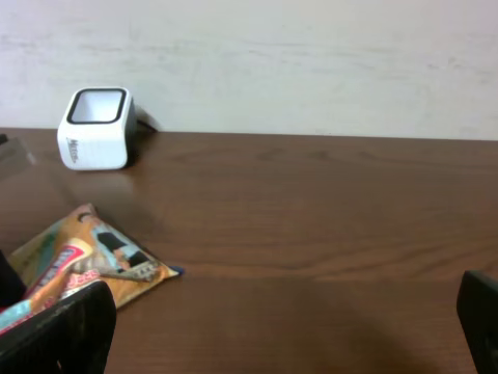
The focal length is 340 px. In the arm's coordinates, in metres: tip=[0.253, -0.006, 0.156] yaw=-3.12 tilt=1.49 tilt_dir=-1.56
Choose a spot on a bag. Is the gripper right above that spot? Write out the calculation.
Bag: pixel (86, 261)
Going straight down, the gripper lands: below the picture
Gap right in the picture ≈ -0.163 m
Gap up in the picture ≈ 0.154 m
Picture right, in the arm's axes = (cos(yaw), sin(yaw)) = (cos(-3.12), sin(-3.12)) = (-1.000, -0.022)
Picture up, in the arm's axes = (-sin(yaw), cos(yaw)) = (0.022, -1.000)
Move = gap right × picture right + gap up × picture up = -0.163 × (-1.000, -0.022) + 0.154 × (0.022, -1.000) = (0.166, -0.150) m
New position = tip + move = (0.253, -0.006) + (0.166, -0.150) = (0.419, -0.156) m
Distance to move = √(0.166² + (-0.150)²) = 0.224 m
Lined up (within 0.02 m)? 0.224 ≥ 0.02, so no
